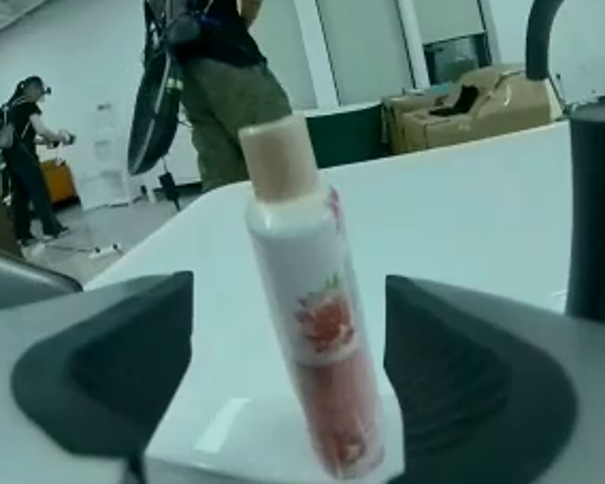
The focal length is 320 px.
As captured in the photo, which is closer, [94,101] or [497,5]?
[497,5]

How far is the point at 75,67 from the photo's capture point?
10.142ft

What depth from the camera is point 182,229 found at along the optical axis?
0.713m

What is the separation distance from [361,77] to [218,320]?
3.231 meters

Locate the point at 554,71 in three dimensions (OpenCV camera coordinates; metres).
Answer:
(2.683, -1.517, 2.537)

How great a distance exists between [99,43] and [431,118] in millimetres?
3811

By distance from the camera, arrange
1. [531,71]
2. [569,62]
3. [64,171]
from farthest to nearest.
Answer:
[64,171], [569,62], [531,71]

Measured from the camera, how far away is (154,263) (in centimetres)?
57.7

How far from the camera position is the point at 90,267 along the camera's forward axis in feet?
6.967

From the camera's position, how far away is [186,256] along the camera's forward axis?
1.933 feet

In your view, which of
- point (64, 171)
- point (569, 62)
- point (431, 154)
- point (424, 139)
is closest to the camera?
point (431, 154)

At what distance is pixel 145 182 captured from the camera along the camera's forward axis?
3325mm

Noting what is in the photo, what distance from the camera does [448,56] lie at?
283.1cm

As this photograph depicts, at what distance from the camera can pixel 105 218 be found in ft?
10.003

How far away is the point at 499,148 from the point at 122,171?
3702 mm

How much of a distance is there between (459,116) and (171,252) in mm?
1731

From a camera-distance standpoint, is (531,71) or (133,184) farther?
(133,184)

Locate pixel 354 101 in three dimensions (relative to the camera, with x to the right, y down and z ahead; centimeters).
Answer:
(57.4, -144.6, 314.4)

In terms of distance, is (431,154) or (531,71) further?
(431,154)

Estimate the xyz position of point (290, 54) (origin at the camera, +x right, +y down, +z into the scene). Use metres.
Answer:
(-0.109, -1.885, 2.886)

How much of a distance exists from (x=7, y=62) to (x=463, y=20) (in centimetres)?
620.4

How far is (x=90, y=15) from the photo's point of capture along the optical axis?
276.5 centimetres

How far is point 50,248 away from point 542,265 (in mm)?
3279
